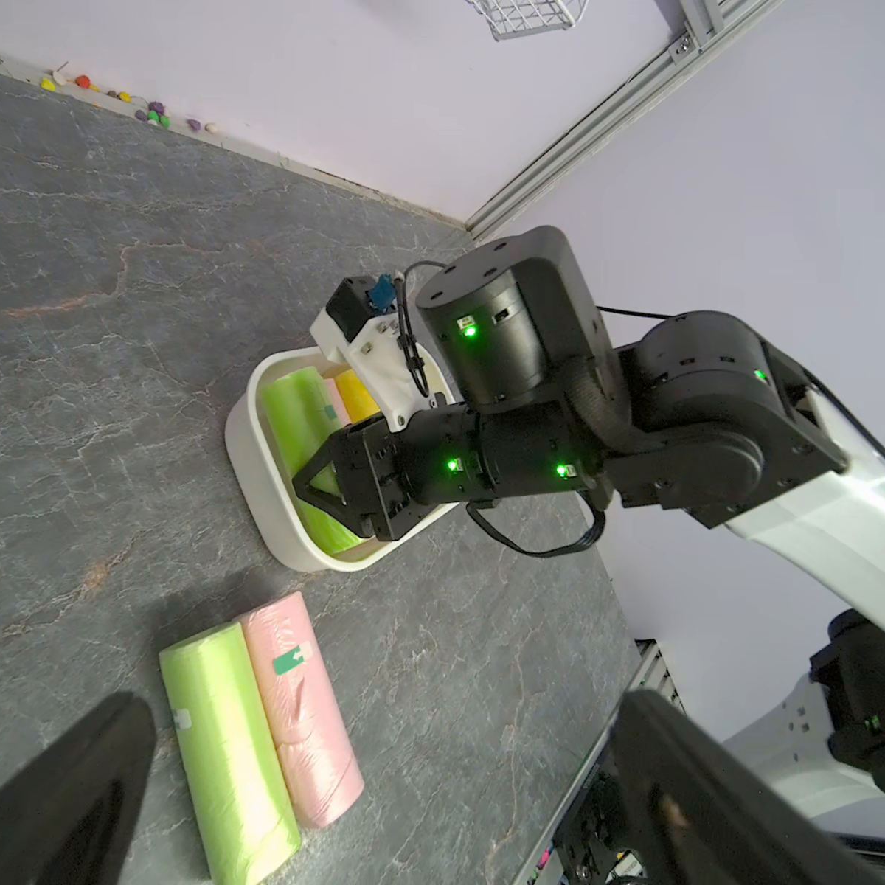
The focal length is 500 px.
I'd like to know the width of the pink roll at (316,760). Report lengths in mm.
My estimate is 46 mm.
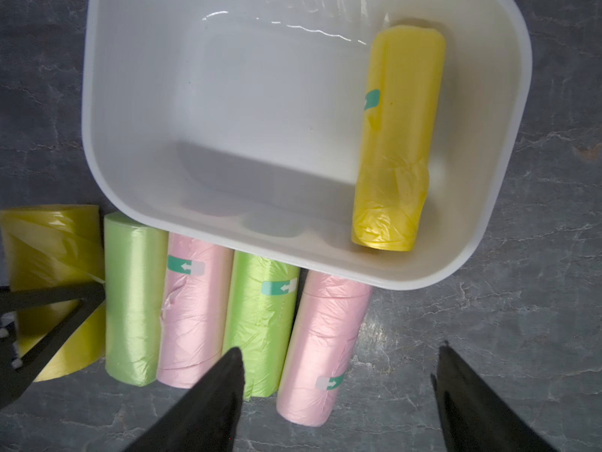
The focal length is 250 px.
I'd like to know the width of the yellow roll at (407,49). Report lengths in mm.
My estimate is 43 mm.
